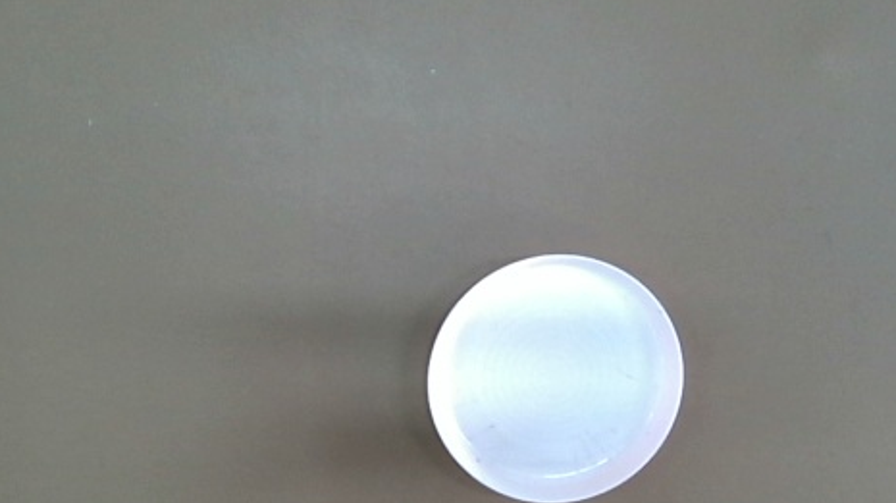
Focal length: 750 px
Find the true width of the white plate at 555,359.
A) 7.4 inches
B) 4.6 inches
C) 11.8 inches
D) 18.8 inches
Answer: A)
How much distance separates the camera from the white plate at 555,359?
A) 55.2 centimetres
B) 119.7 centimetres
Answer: A)
